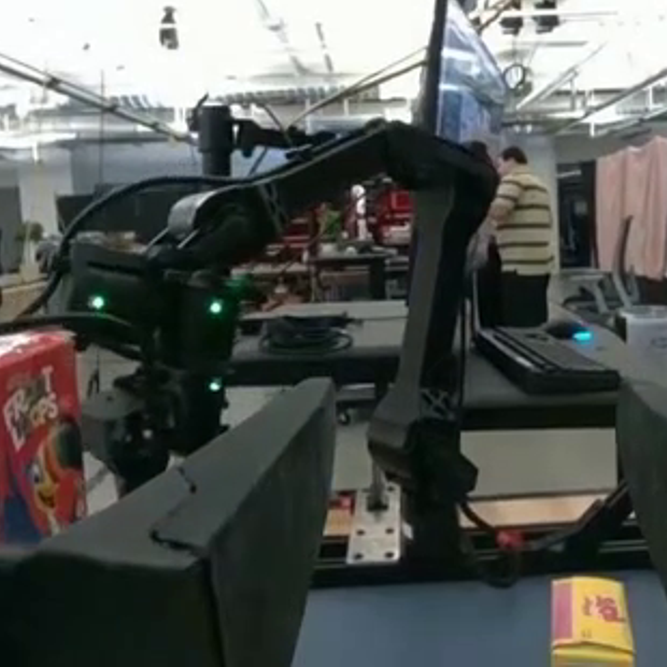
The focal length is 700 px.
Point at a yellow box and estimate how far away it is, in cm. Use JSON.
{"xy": [592, 635], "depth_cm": 35.5}
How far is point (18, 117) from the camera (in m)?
5.075
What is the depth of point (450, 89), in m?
0.922
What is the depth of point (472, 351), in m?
1.380
